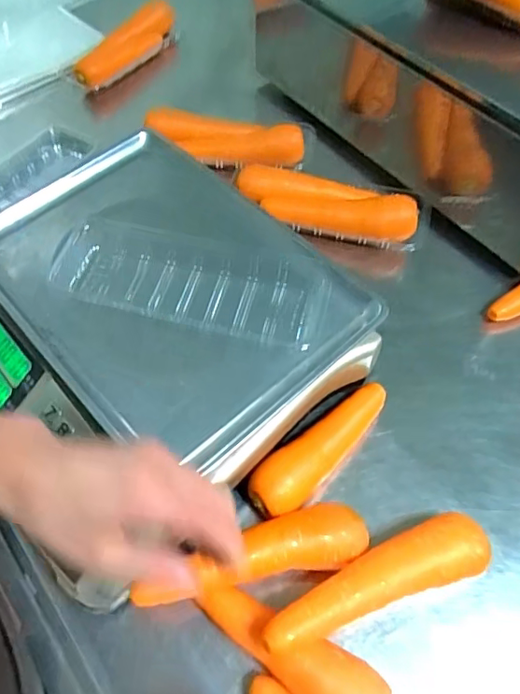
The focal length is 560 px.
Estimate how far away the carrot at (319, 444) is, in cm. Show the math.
Edge pixels: (249, 497), (386, 396)
True size ≈ 15.1 cm
Apparent size = √((386 − 249)² + (497 − 396)²) = 170 px
Depth = focal length × true size / apparent size = 560 × 15.1 / 170 = 49.7 cm
